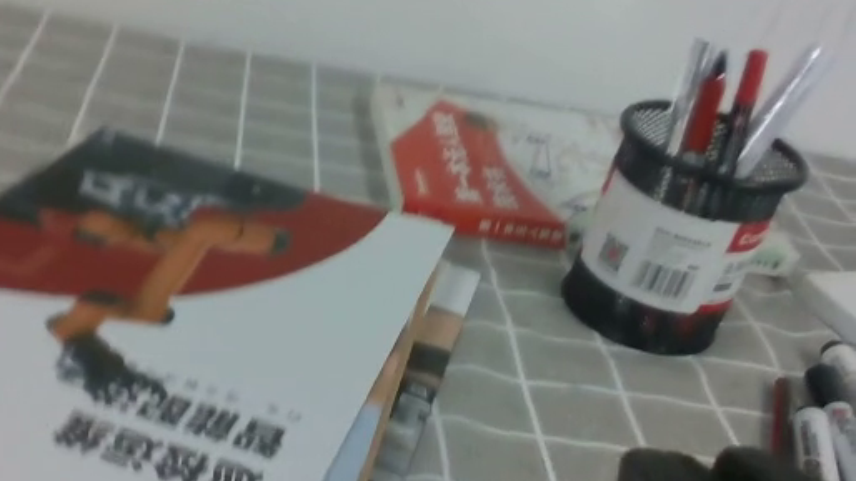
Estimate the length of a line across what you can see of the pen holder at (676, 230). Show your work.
Physical size ≈ 12.3 cm
Edges: (624, 343), (726, 119)
Size in the image = √((726 − 624)² + (343 − 119)²) = 246 px
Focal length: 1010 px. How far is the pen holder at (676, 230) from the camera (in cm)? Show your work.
Depth = focal length × physical size ÷ size in the image = 1010 × 12.3 ÷ 246 = 50.5 cm
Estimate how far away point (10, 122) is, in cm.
60.7
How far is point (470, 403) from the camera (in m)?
0.457
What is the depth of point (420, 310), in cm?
48.9
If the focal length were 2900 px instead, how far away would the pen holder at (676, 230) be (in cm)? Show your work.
Depth = focal length × physical size ÷ size in the image = 2900 × 12.3 ÷ 246 = 145.0 cm
